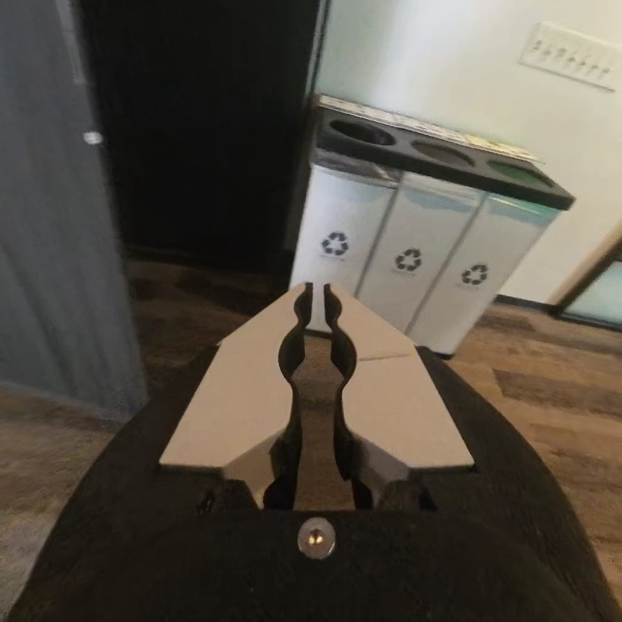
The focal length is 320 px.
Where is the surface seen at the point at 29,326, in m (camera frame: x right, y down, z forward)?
(-0.647, 0.037, 0.766)

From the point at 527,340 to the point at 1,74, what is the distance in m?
2.022

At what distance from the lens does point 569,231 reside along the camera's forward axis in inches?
61.09

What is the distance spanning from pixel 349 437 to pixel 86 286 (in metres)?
0.713

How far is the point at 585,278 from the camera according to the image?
1705mm

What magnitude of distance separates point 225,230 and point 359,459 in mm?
1493

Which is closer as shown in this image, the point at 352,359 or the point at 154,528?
the point at 154,528

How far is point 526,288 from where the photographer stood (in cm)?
179.9

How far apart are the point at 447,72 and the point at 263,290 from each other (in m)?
1.116

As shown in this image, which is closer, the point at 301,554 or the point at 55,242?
the point at 301,554

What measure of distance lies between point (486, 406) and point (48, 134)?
60.5cm

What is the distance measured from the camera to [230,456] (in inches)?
2.61

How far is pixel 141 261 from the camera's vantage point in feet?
5.002

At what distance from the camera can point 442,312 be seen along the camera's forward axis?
4.128 feet

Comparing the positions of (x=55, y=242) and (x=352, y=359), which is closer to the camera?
(x=352, y=359)

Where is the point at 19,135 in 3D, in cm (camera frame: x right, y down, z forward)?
(-40.1, -24.3, 46.1)

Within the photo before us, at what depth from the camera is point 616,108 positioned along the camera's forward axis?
1207 millimetres

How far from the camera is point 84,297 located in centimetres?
65.5

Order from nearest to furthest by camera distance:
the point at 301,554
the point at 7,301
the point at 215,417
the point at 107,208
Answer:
the point at 301,554, the point at 215,417, the point at 107,208, the point at 7,301

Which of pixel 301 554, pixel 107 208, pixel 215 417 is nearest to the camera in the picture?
pixel 301 554

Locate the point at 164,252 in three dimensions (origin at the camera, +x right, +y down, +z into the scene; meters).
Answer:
(-0.673, -0.270, 1.517)

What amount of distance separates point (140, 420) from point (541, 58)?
5.359 ft

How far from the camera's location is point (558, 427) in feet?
4.222
